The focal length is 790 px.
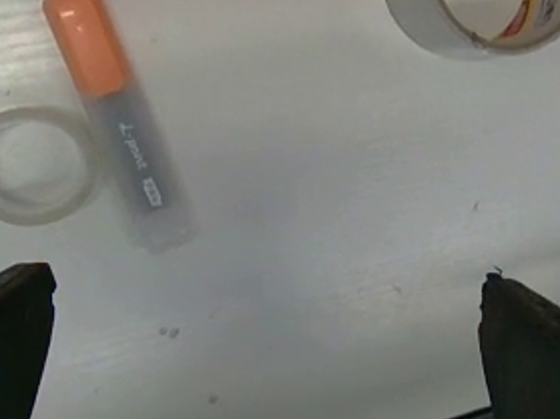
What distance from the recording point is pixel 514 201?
1.327 ft

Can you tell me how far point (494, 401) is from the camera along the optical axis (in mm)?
137

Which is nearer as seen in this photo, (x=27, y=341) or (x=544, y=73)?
(x=27, y=341)

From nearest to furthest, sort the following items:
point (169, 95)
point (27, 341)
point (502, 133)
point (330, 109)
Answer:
point (27, 341), point (169, 95), point (330, 109), point (502, 133)

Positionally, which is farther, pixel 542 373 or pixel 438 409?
pixel 438 409

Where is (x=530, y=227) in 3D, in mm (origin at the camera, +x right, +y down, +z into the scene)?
(131, 9, 410)

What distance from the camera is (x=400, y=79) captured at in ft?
1.234

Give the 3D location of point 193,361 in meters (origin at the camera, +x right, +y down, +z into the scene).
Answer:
(-0.040, 0.071, 0.369)

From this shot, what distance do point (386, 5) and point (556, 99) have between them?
0.349 feet

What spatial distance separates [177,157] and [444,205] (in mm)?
136

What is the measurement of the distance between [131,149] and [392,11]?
137 millimetres

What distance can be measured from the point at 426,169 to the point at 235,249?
0.336ft

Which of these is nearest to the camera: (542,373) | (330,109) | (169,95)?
(542,373)

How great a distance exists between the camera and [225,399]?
0.376m

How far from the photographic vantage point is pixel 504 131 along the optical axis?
0.397 m

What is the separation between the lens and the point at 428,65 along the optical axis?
37.9cm

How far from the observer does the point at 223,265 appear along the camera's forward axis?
366 millimetres

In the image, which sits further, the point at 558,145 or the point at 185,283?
the point at 558,145

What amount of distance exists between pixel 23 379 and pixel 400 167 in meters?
0.272

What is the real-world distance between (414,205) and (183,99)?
4.92 inches

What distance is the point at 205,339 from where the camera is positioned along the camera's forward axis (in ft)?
1.210

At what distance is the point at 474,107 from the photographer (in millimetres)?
390

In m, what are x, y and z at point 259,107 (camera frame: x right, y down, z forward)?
(-0.009, -0.047, 0.359)
